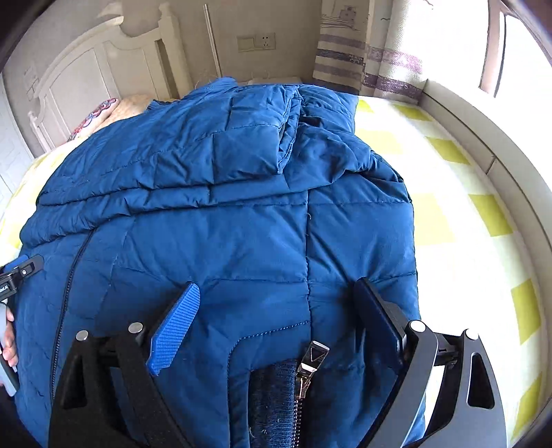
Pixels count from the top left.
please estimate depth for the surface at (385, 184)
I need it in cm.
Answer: 12.9 cm
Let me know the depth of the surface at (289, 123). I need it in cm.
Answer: 16.3 cm
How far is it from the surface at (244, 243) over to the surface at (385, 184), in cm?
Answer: 10.0 cm
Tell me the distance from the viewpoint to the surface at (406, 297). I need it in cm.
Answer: 9.1 cm
